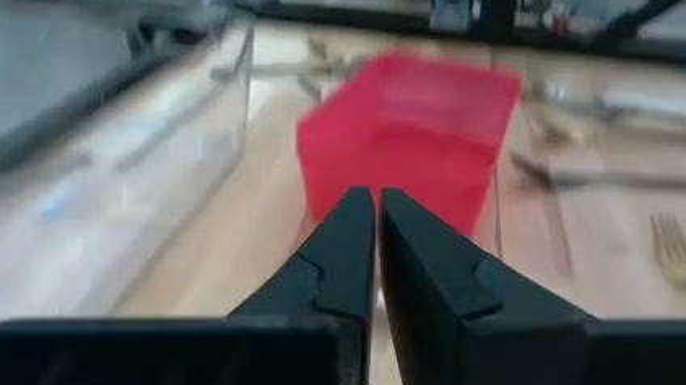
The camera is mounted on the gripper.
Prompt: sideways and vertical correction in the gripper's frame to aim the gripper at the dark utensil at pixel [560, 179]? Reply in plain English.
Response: To line the gripper up with the dark utensil at pixel [560, 179] in its own frame, it should move 6.8 in right and 5.2 in down.

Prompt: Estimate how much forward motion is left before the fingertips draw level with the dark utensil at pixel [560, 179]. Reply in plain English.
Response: Counting only the direction the gripper points, the dark utensil at pixel [560, 179] is ahead of the jaw tips by 10.9 in.

